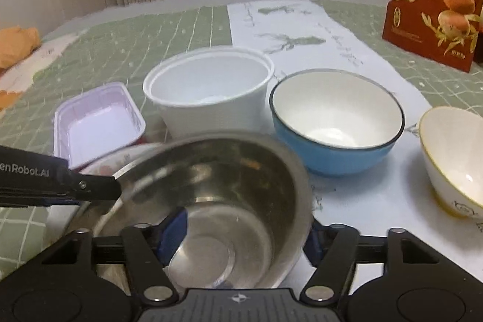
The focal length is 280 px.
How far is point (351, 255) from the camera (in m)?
0.073
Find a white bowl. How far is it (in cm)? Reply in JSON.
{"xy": [205, 90], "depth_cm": 36.8}
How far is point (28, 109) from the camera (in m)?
0.451
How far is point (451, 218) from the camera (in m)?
0.212
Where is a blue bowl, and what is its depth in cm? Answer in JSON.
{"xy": [336, 118], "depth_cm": 31.9}
